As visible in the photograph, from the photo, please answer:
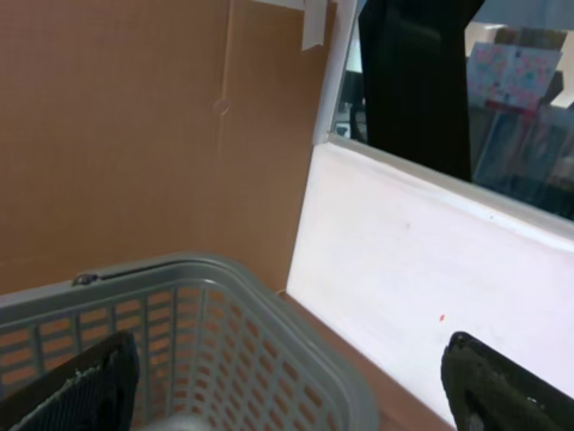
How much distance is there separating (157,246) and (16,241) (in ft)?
0.634

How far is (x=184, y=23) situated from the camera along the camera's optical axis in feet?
1.676

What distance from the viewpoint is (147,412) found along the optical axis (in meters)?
0.499

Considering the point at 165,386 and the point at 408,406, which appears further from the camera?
the point at 408,406

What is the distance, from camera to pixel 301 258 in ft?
2.807

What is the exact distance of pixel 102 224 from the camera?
548 millimetres

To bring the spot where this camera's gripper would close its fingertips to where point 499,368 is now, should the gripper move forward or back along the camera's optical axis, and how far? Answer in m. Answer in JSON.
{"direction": "back", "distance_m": 0.022}

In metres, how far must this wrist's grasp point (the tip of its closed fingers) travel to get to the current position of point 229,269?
0.374

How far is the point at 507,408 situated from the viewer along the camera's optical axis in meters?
0.069

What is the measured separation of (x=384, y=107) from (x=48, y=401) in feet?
2.302

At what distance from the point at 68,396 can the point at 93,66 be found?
483 mm

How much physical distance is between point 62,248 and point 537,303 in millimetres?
652

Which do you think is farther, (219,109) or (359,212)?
(359,212)

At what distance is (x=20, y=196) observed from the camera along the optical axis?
465 mm

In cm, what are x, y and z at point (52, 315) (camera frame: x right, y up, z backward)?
(-23.0, -9.8, -37.9)

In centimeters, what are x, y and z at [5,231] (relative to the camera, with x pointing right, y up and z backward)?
(-34.2, -2.0, -46.9)

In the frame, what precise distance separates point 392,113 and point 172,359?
20.76 inches

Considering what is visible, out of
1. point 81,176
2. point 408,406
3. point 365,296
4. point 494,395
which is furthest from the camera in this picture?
point 365,296

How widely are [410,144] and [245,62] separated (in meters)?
0.306

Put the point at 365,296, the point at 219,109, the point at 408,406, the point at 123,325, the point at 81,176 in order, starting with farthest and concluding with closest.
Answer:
the point at 365,296, the point at 408,406, the point at 219,109, the point at 81,176, the point at 123,325

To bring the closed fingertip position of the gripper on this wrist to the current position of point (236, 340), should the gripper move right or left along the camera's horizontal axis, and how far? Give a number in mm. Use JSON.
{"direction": "left", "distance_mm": 59}

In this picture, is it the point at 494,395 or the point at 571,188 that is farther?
the point at 571,188

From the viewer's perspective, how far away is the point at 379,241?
2.294 feet

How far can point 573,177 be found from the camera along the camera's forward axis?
1.668 ft

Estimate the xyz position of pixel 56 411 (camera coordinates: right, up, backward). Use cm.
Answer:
(-3.9, -3.3, -6.5)

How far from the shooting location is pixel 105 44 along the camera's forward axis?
460mm

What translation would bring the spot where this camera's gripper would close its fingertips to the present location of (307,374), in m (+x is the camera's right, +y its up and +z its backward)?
(0.020, -0.113, -0.264)
